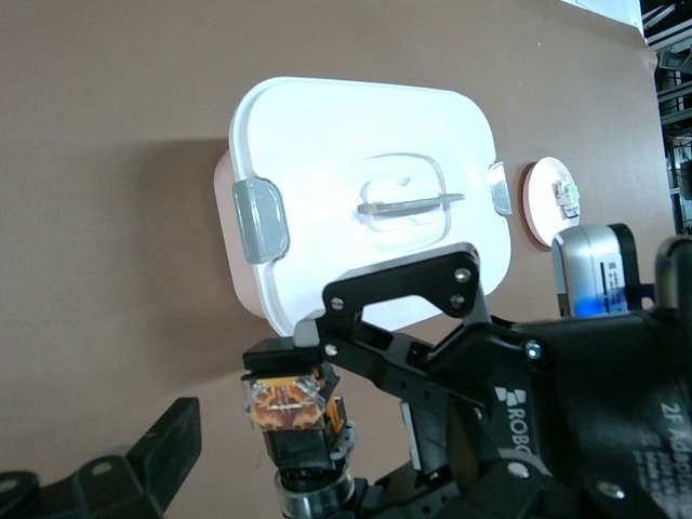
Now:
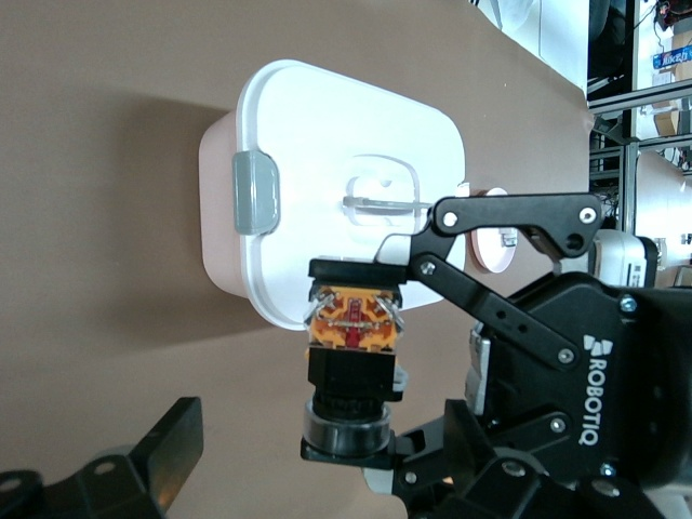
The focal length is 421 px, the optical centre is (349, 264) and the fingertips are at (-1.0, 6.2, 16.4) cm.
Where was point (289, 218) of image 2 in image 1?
[301, 239]
